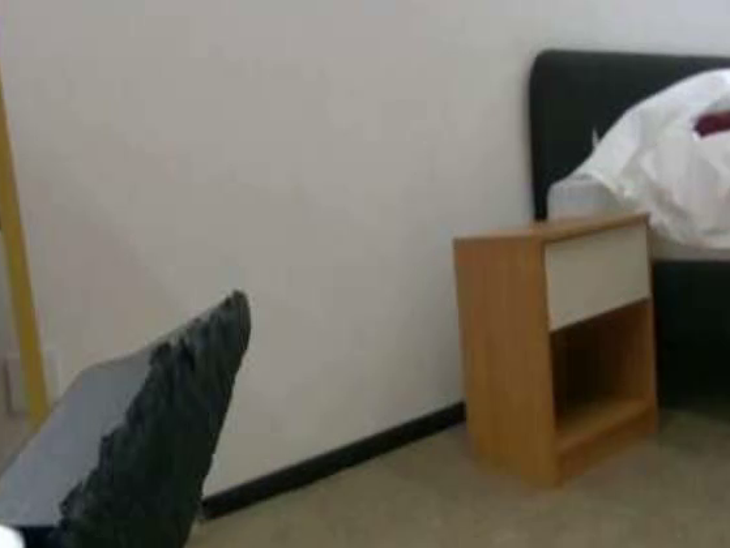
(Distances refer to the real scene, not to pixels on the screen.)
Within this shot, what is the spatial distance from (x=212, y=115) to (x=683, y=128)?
3.750 feet

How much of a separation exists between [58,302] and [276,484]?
21.76 inches

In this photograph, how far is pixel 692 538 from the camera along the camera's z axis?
3.455 feet

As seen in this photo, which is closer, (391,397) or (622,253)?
(622,253)

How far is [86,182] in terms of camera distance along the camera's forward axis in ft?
4.524

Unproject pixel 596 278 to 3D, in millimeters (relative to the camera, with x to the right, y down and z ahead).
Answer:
(518, 6, 1370)

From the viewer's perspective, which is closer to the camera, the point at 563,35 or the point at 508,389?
the point at 508,389

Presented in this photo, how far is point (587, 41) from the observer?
2029mm

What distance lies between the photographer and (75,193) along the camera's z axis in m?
1.370

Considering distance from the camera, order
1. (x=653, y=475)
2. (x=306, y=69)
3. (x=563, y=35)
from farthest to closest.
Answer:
(x=563, y=35)
(x=306, y=69)
(x=653, y=475)

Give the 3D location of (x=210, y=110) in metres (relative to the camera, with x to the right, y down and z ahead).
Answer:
(-0.332, -0.270, 1.493)

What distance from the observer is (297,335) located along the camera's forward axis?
1588 millimetres

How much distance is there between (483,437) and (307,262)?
53.6 cm

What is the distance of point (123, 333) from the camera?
1407mm

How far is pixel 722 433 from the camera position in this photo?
142.9 centimetres

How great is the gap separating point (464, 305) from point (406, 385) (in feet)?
0.977

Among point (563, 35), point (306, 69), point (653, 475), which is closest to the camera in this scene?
point (653, 475)

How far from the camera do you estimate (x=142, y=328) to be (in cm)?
142.4

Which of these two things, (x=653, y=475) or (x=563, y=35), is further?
(x=563, y=35)

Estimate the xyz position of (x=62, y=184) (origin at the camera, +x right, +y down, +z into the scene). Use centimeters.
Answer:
(-58.5, -12.9, 135.9)

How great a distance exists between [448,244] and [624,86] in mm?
786

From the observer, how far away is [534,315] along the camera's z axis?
131.6 cm

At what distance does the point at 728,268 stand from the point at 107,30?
1.396 meters
